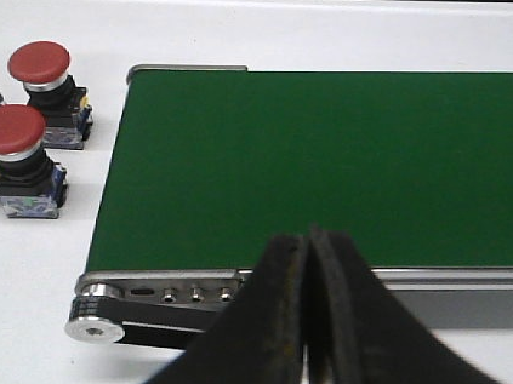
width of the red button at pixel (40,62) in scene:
37 mm
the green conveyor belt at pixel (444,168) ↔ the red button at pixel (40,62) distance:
265 mm
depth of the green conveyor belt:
356 mm
